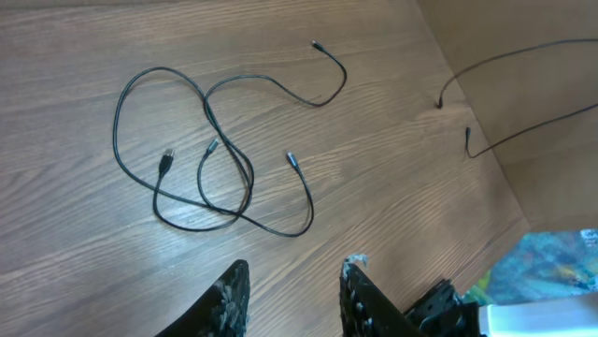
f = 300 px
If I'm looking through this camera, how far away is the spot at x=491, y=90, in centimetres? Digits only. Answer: 86.0
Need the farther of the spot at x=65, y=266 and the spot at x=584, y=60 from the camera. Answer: spot at x=584, y=60
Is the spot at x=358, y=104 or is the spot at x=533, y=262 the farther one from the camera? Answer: spot at x=533, y=262
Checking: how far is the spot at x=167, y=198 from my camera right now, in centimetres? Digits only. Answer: 48.6
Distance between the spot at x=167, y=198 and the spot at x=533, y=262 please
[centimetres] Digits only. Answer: 106.7
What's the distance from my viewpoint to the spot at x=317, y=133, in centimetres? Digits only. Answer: 64.5
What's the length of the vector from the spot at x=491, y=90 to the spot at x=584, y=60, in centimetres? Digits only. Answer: 20.4
